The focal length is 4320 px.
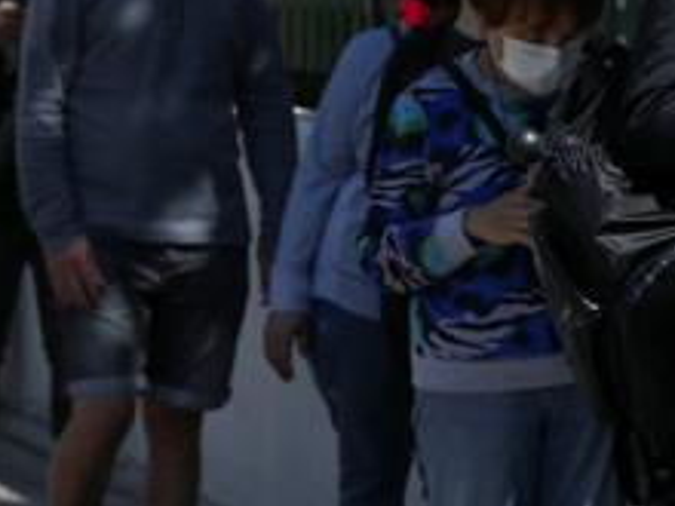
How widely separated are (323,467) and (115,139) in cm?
229

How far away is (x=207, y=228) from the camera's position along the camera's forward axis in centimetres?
928

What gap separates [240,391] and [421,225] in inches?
197

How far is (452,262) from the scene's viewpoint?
23.8 feet

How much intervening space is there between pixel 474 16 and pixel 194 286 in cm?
175

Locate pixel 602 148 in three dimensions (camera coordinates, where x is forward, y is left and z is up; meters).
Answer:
(6.90, -0.42, 0.17)

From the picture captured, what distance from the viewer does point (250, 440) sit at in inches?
478

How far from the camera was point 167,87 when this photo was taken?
9296mm

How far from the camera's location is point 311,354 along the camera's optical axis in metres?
9.13

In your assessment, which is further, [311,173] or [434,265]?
[311,173]

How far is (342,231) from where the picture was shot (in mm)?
8885

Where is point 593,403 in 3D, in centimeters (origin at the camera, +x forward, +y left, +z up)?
(698, -41, -24)

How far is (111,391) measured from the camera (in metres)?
9.22

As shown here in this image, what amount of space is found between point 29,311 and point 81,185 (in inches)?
234

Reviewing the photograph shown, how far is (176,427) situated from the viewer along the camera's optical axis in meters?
9.29

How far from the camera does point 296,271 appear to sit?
8988 mm

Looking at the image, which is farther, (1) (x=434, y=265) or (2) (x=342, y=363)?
(2) (x=342, y=363)

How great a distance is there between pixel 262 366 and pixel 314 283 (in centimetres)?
303

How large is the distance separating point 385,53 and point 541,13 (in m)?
1.45

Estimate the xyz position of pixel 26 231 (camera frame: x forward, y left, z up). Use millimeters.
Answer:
(10755, 775, 53)
